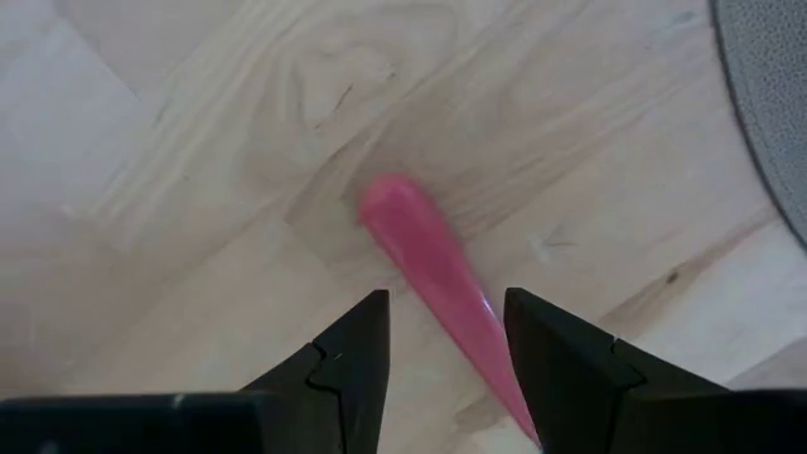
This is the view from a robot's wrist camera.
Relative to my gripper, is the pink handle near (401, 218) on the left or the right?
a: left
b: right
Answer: a
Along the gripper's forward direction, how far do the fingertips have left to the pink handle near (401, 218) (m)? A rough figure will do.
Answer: 0.01 metres
